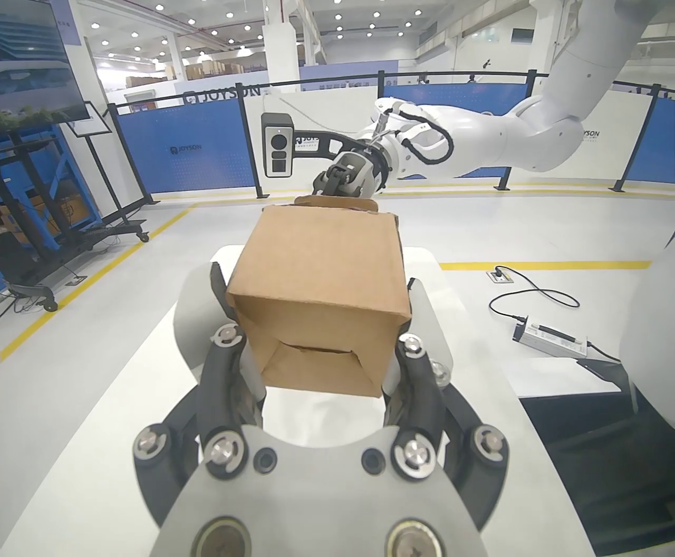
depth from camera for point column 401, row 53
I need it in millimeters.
4682 millimeters
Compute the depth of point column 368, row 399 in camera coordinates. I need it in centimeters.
34.5 centimeters
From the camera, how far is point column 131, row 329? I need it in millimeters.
1349 millimeters
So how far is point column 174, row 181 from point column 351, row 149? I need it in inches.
138.6 inches
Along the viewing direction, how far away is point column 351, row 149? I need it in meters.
0.301 meters
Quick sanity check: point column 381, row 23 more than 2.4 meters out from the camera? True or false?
true
